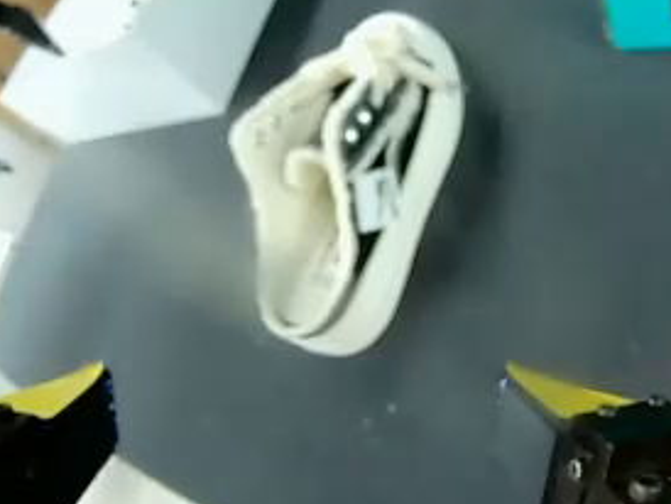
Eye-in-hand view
### Can you tell if the spot at pixel (402, 243) is more than 20 centimetres away from the camera?
Yes

### So how far is the spot at pixel (510, 189) from the shoe located at (346, 177)?
I'd say 11.1 centimetres.

### Does the camera see the spot at pixel (268, 179) from a shorter distance than the spot at pixel (493, 363)?
No

### distance from camera to the shoe located at (346, 177)?
About 29.2 centimetres.

### At what distance from the camera does the spot at pixel (564, 59) appear?
The camera is 33.5 centimetres from the spot at pixel (564, 59).

### What is the distance between the camera and the spot at pixel (498, 187)?
I'd estimate 32.8 centimetres.

### At what distance from the camera does the spot at pixel (510, 189) appear?
It's roughly 32.1 centimetres from the lens.

### Estimate the camera's range to the spot at pixel (390, 461).
I'd say 29.1 centimetres.

